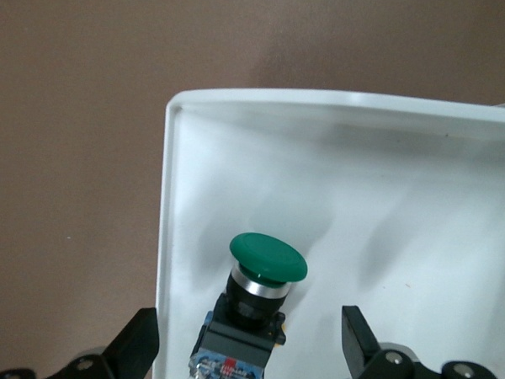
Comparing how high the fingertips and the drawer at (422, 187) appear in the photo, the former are lower.
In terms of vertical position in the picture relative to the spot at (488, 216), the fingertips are further down.
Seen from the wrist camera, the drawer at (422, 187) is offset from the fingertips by 3.9 inches right.
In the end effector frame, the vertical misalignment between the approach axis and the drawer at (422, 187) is 2.4 inches up.
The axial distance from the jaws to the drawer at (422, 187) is 1.2 inches.
